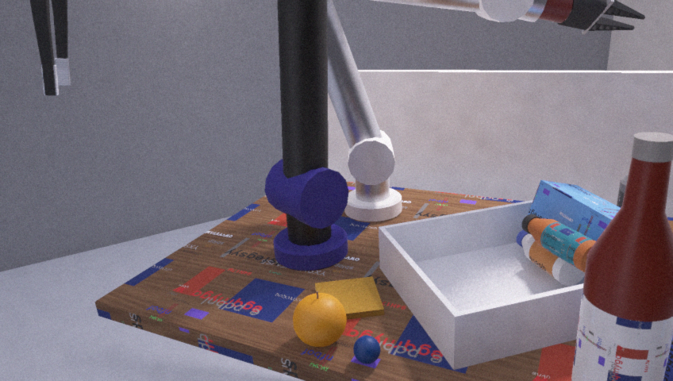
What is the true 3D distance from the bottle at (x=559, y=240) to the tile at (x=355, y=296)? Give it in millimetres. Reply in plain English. Looks like 300 millimetres.
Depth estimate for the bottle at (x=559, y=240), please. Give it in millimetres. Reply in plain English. Close to 711 millimetres.
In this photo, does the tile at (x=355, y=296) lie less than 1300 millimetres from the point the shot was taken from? yep
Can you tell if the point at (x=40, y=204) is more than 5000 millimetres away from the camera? nope
